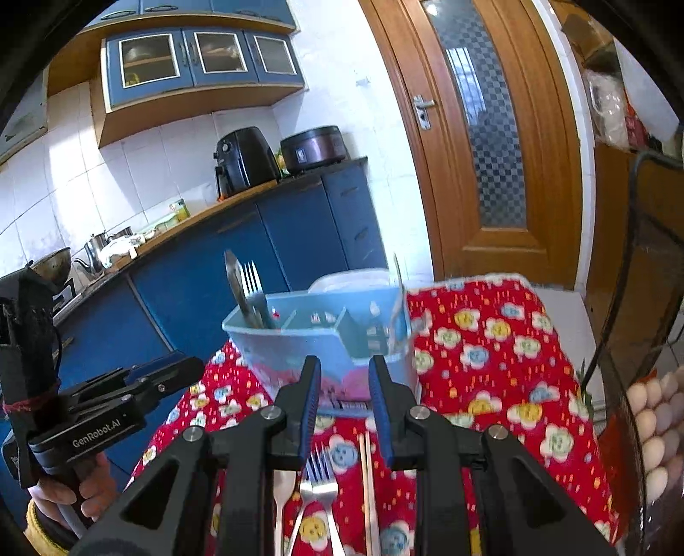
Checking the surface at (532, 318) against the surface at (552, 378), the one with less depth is the surface at (552, 378).
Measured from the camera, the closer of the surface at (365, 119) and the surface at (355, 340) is the surface at (355, 340).
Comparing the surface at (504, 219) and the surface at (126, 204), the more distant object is the surface at (504, 219).
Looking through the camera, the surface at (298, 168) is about 116.6 centimetres away.
